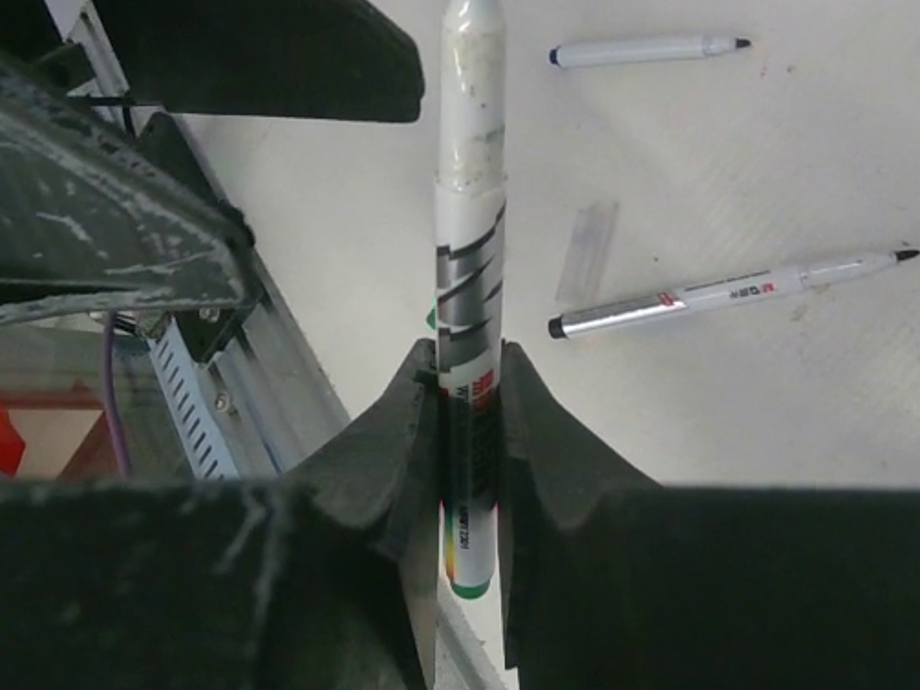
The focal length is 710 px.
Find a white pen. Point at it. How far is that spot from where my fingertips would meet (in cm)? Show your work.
Where the fingertips would meet: at (471, 354), depth ≈ 14.9 cm
White pen: at (794, 279), depth ≈ 24.3 cm
Ahead = object depth - fingertip depth = 24.3 - 14.9 = 9.4 cm
Right of the fingertips ≈ 11.0 cm
Down from the fingertips ≈ -1.5 cm
Distance = √(ahead² + right² + down²) = √(9.4² + 11.0² + (-1.5)²) = 14.5 cm
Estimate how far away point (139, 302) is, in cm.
10.1
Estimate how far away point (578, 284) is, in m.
0.299
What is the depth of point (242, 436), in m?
0.416
